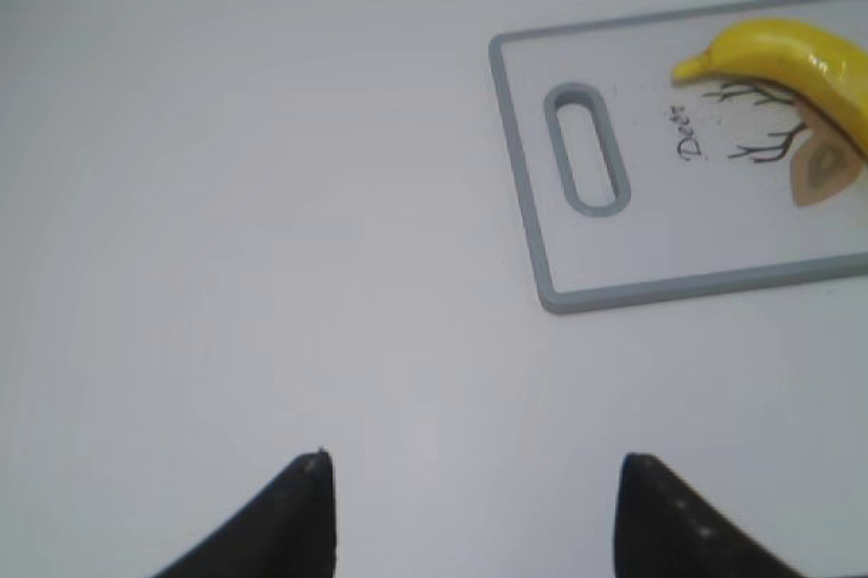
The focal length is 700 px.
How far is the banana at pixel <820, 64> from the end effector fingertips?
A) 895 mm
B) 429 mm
B
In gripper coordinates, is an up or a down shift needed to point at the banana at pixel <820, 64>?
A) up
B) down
A
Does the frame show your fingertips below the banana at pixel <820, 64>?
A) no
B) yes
B
